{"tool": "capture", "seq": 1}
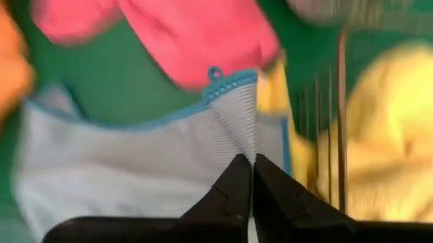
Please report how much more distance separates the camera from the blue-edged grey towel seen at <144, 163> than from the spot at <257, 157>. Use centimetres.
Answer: The blue-edged grey towel seen at <144, 163> is farther by 15 centimeters.
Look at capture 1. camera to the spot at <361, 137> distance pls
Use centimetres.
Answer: It's roughly 20 centimeters from the lens.
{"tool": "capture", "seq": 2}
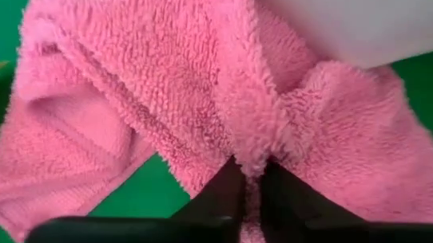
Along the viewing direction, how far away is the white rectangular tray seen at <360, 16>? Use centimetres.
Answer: Estimated at 8 centimeters.
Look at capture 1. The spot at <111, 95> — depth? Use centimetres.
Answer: The camera is 25 centimeters from the spot at <111, 95>.
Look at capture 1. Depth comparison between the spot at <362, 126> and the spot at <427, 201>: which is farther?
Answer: My answer is the spot at <362, 126>.
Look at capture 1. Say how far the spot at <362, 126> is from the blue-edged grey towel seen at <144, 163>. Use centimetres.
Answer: Straight line: 19 centimeters.
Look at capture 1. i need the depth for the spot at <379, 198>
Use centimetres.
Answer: Roughly 19 centimeters.
